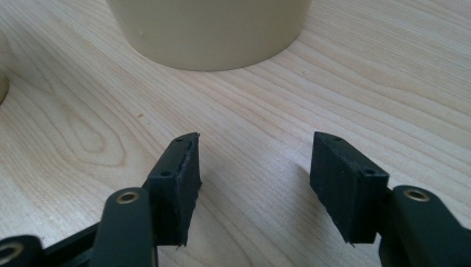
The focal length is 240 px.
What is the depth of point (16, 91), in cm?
13.6
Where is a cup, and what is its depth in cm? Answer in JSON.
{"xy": [193, 35], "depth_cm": 12.2}
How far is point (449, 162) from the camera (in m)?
0.113
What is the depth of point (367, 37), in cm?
16.1
